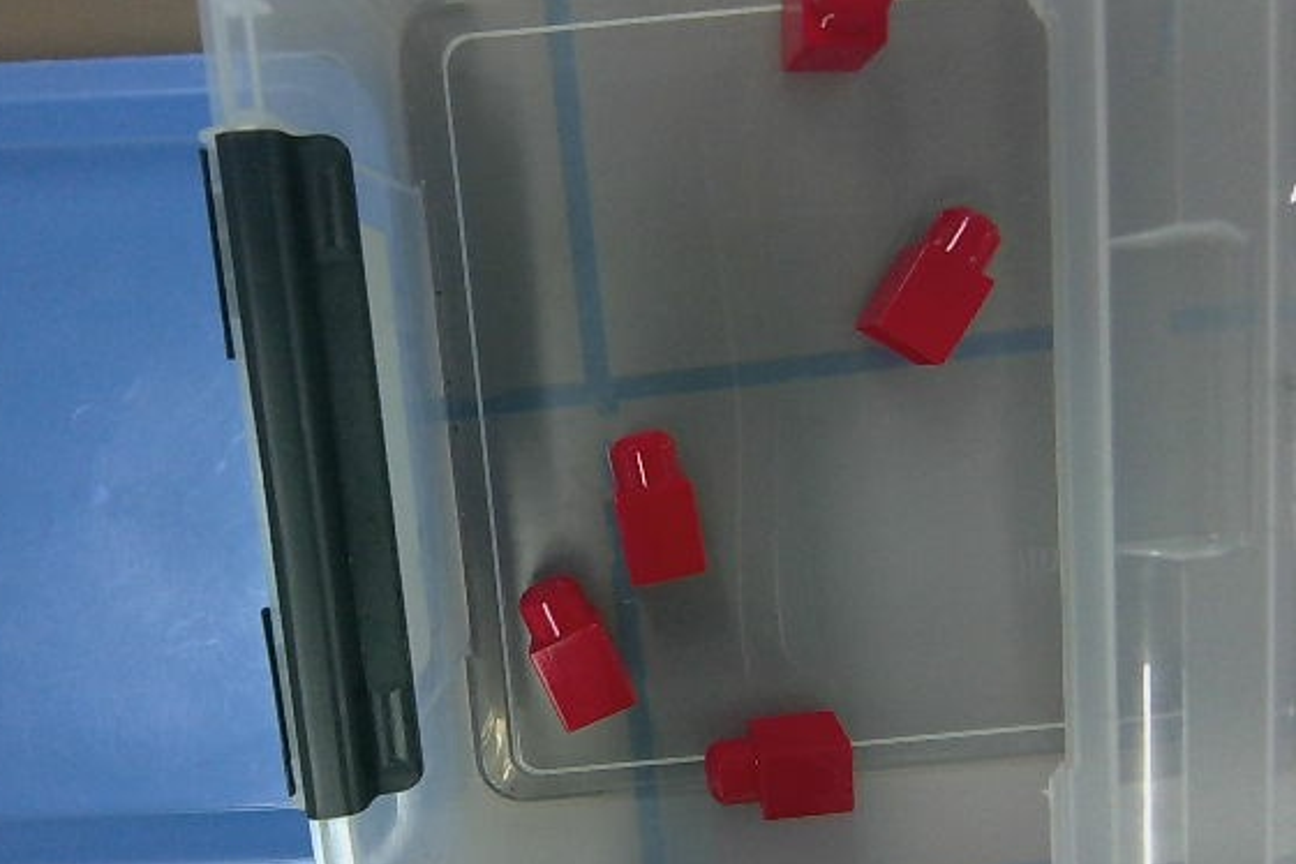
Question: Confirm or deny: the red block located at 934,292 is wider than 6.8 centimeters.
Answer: No

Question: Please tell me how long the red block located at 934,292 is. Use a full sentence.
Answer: The longest visible dimension of the red block located at 934,292 is 5.9 centimeters.

